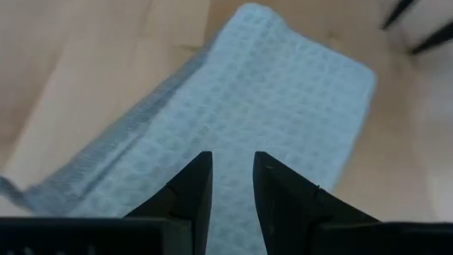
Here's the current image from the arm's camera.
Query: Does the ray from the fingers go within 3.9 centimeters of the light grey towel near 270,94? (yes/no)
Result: yes
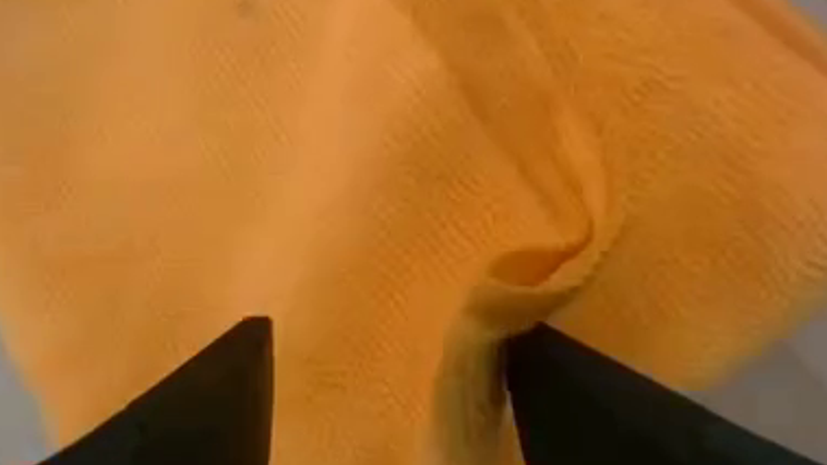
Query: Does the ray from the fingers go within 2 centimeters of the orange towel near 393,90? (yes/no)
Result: no
